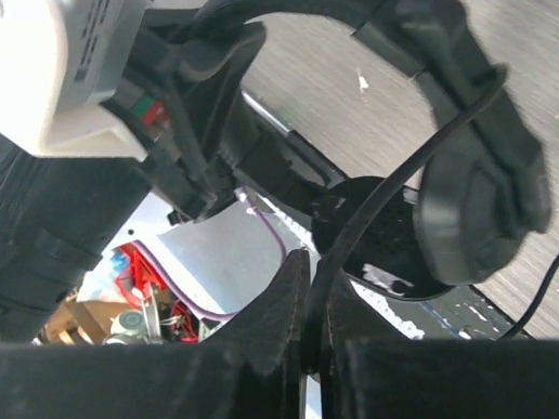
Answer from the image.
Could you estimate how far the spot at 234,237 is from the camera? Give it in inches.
28.6 in
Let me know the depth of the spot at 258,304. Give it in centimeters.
9.9 cm
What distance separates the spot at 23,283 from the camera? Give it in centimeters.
16.0 cm
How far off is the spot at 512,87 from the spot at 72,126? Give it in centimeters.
30.2 cm
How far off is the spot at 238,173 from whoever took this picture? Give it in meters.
0.278 m
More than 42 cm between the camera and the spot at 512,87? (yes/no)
No
